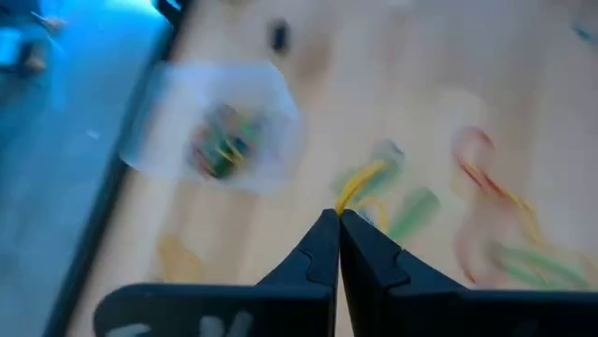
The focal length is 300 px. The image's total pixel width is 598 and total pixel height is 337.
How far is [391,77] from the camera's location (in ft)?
1.207

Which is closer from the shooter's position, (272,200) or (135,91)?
(272,200)

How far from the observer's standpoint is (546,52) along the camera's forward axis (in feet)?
1.032

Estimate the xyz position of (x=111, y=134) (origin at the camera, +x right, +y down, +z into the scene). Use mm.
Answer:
(-336, -67, 531)

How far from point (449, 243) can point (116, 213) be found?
0.461 meters

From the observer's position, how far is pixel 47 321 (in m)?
0.442

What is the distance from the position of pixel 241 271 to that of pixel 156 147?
0.246m

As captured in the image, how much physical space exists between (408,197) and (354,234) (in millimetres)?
257

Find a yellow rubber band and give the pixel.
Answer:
[363,180]

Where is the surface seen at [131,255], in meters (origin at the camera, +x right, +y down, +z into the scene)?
(-0.243, 0.118, 0.428)

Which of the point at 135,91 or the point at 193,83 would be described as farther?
the point at 135,91

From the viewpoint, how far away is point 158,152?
467 millimetres

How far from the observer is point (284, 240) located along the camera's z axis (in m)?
0.355

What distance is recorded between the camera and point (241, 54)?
46.6 centimetres

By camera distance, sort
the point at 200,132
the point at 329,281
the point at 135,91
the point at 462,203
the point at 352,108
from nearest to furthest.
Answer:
the point at 329,281
the point at 462,203
the point at 352,108
the point at 200,132
the point at 135,91

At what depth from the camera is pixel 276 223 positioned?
36.4 centimetres

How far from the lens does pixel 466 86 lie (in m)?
0.333

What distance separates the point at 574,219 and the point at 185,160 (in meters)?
0.453
